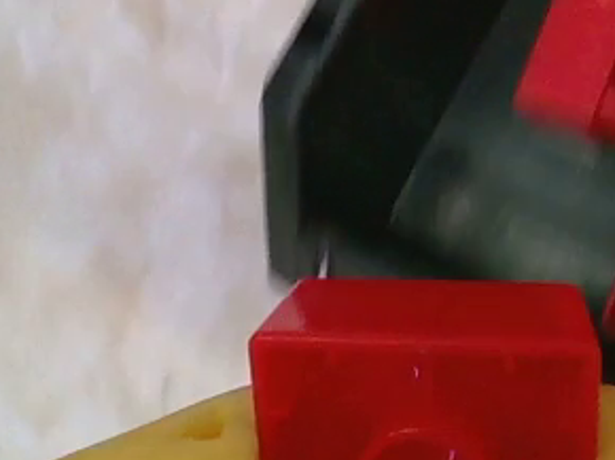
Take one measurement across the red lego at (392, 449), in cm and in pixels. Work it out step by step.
True size ~ 2.9 cm
Edges: (259, 449), (596, 449)
Size in pixels = 596 - 259 = 337 px
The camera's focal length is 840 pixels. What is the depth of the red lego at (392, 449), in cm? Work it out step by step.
Distance = focal length * true size / size in pixels = 840 * 2.9 / 337 = 7.2 cm
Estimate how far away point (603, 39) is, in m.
0.192
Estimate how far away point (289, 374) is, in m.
0.074
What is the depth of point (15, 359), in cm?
25.6
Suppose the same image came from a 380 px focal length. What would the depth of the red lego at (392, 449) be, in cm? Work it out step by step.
Distance = focal length * true size / size in pixels = 380 * 2.9 / 337 = 3.3 cm
